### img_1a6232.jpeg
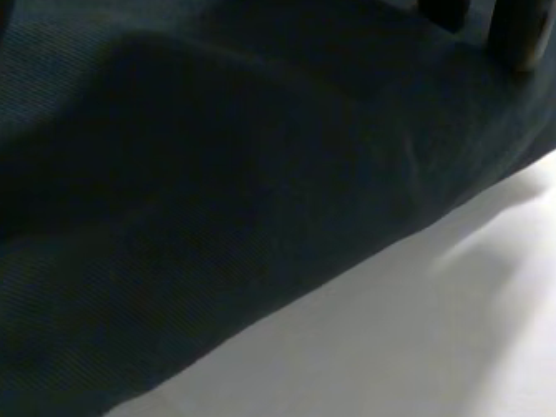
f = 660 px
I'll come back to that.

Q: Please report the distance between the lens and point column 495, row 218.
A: 21.6 centimeters
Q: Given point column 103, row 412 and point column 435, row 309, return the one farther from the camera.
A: point column 435, row 309
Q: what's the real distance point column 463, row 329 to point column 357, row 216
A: 5.2 centimeters
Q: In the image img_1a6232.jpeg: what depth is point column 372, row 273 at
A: 17.4 centimeters
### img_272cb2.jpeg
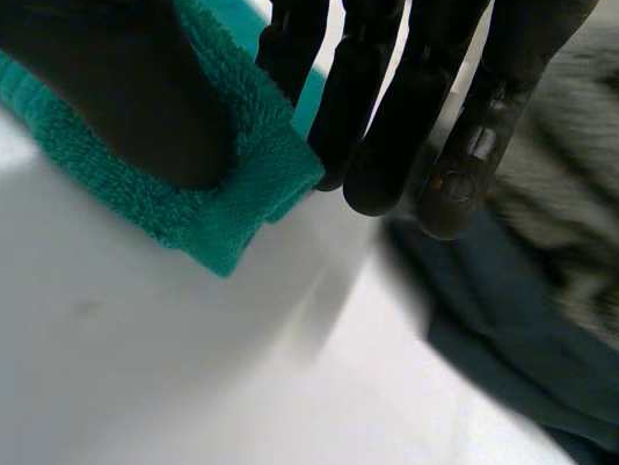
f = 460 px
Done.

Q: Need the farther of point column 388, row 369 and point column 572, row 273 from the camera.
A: point column 572, row 273
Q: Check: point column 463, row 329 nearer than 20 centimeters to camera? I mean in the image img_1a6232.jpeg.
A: yes
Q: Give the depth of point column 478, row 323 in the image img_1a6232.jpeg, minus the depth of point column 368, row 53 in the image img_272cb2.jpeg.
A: 4.2 centimeters
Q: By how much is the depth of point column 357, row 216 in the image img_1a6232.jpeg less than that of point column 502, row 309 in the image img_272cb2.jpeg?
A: 4.7 centimeters
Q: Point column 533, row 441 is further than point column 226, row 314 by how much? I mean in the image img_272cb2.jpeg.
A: 7.0 centimeters
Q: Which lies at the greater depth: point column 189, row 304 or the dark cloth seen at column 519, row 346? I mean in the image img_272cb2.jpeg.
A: the dark cloth seen at column 519, row 346
